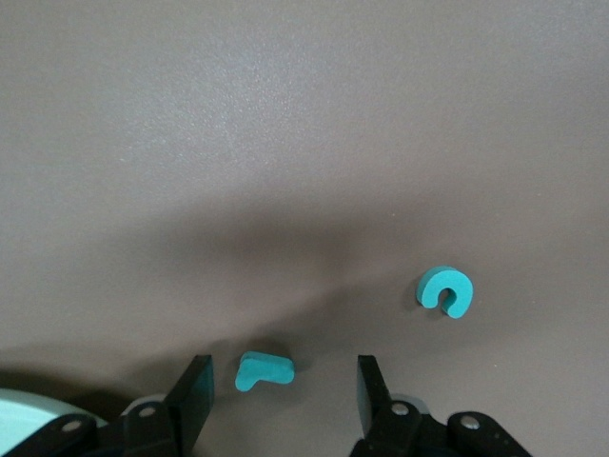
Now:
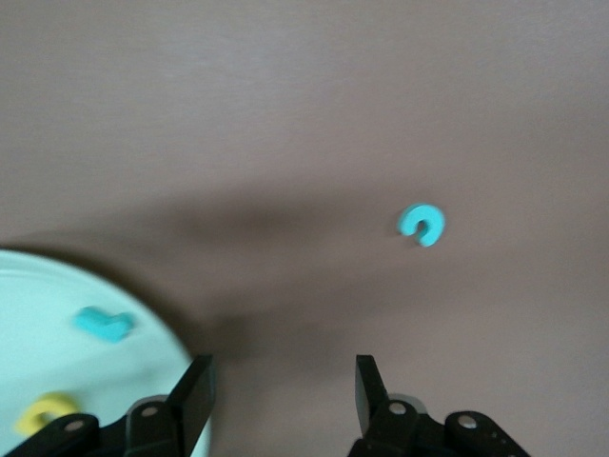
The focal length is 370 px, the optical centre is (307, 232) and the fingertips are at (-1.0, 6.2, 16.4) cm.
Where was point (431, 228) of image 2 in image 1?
[458, 298]
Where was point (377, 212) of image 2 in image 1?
[392, 279]
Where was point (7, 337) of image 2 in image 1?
out of view
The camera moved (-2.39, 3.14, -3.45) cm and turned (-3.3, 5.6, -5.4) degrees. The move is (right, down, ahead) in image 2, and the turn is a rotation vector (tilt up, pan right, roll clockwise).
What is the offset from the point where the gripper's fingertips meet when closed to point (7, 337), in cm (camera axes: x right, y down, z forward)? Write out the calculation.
In image 1: out of view, so can't triangulate
Estimated depth ≈ 18.8 cm
Right of the camera ≈ -15.4 cm
Down from the camera ≈ 5.4 cm
From the fingertips = (right, down, depth) - fingertips = (-15.4, 5.4, 18.8) - (-1.0, 6.2, 16.4) = (-14.4, -0.8, 2.4) cm
Between the fingers? no
